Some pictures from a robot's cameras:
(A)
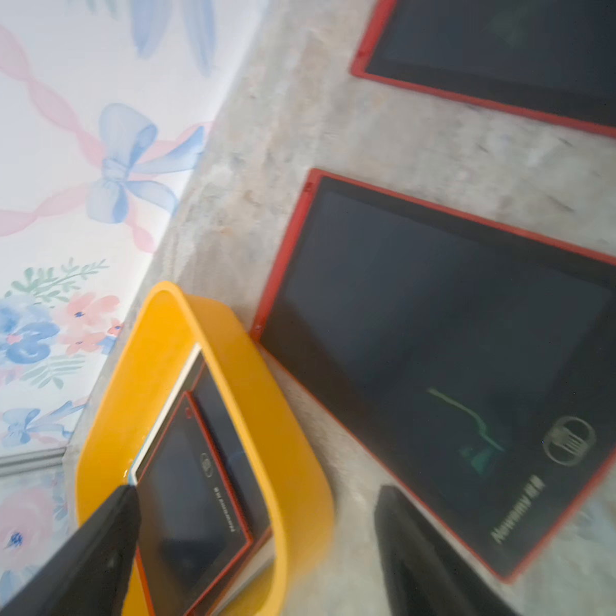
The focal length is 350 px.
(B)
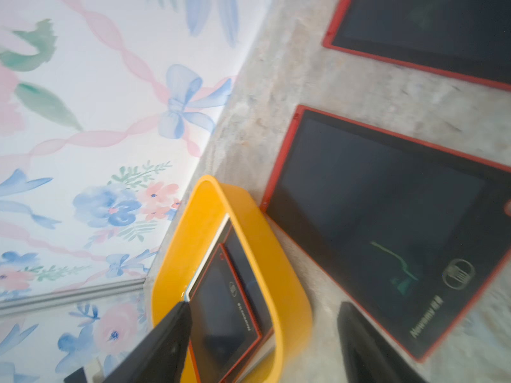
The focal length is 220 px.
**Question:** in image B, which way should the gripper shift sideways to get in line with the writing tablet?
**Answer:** right

